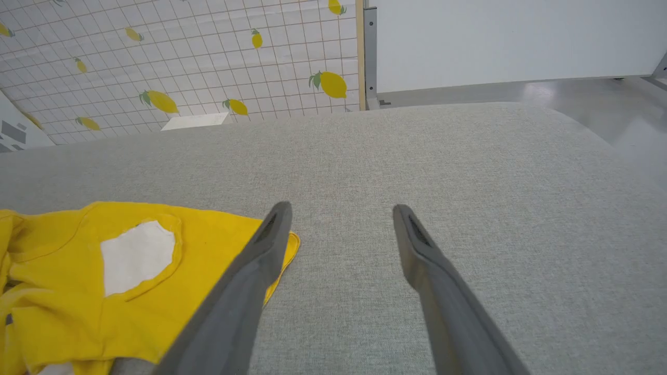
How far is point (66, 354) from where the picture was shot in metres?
0.16

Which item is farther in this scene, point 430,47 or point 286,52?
point 430,47

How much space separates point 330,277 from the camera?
18.2cm

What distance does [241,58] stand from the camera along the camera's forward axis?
0.75 m

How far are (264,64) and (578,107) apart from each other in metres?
1.10

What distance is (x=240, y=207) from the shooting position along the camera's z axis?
0.24 meters

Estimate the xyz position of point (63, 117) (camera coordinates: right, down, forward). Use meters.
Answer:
(-0.992, -0.257, 0.891)

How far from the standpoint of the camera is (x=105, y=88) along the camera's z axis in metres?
0.81

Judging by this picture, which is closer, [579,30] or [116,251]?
[116,251]

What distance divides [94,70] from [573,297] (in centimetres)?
119.0

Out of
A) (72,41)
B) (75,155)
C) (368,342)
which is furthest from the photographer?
(72,41)

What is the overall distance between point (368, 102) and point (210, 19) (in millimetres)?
566

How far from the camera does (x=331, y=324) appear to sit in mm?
161

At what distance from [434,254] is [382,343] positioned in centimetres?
10.1

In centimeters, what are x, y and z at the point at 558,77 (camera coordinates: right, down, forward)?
(84.0, -41.3, 92.8)

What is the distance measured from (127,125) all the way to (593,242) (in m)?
1.24

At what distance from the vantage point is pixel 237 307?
0.06 metres

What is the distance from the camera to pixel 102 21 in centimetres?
67.6

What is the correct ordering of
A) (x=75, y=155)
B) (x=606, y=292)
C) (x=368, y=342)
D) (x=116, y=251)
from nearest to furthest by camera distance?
(x=368, y=342) < (x=606, y=292) < (x=116, y=251) < (x=75, y=155)

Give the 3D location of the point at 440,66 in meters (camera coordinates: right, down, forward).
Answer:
(0.384, -0.437, 0.918)

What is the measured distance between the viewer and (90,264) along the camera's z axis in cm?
20.3

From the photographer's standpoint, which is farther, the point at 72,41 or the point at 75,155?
the point at 72,41

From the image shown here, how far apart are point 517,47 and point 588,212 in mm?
911
